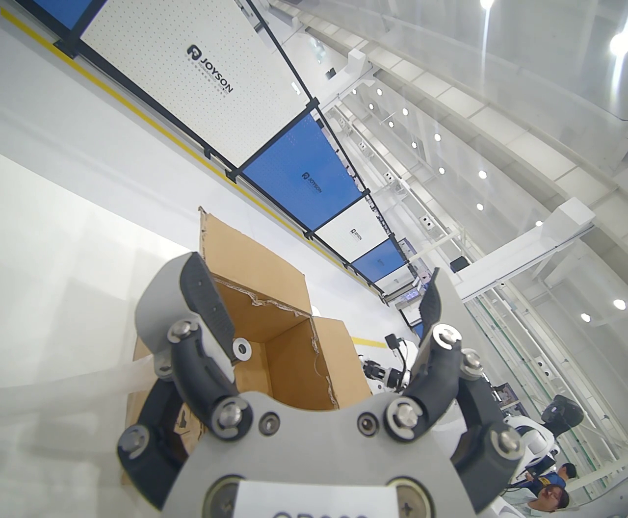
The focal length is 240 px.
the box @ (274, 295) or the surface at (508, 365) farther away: the surface at (508, 365)
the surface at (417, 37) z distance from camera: 15.6 ft
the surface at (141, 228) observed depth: 1.6 ft
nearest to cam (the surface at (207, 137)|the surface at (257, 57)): the surface at (257, 57)
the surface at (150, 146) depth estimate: 5.1 ft
